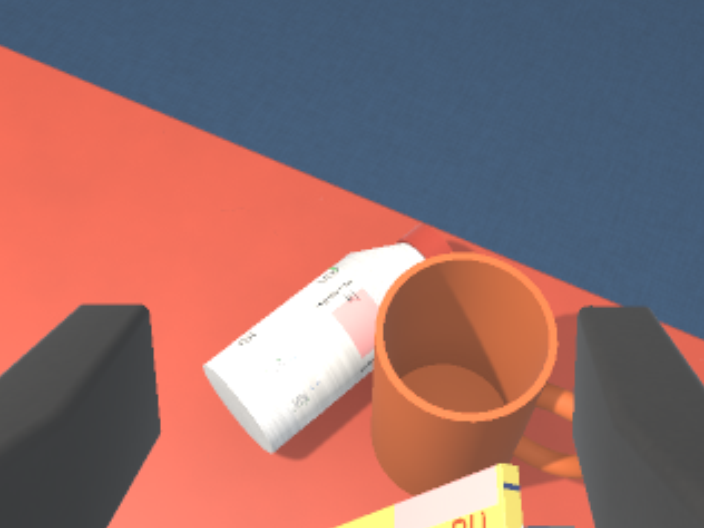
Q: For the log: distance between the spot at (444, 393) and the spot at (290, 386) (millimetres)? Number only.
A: 80
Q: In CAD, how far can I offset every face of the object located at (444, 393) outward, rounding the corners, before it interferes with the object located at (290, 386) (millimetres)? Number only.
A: 4
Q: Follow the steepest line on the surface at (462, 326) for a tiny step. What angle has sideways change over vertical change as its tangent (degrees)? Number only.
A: 0
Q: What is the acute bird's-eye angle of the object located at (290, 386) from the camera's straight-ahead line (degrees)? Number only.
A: 49
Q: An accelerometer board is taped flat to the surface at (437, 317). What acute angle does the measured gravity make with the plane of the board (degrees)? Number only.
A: 0
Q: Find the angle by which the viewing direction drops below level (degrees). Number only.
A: 62
